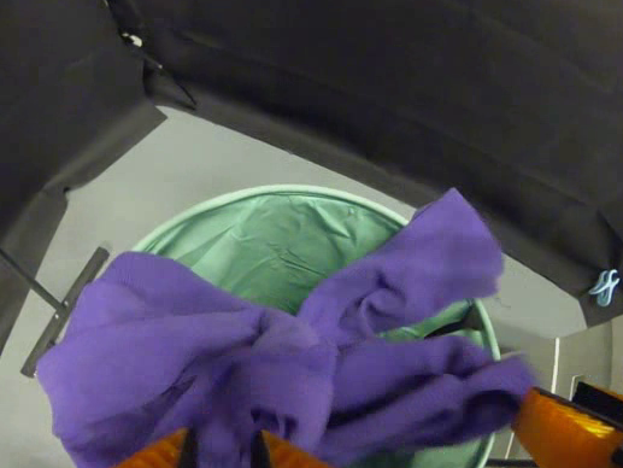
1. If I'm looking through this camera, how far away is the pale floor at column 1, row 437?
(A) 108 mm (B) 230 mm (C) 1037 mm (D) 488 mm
D
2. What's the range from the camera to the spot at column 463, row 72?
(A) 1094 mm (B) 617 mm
B
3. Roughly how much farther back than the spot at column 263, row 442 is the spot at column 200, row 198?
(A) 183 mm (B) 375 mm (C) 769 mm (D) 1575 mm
C
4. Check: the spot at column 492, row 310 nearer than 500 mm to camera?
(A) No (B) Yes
A
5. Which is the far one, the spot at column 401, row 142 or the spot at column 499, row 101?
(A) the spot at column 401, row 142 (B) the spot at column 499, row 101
A
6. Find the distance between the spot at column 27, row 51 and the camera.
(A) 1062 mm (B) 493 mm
B
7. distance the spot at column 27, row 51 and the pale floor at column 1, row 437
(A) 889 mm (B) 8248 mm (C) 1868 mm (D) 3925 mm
A
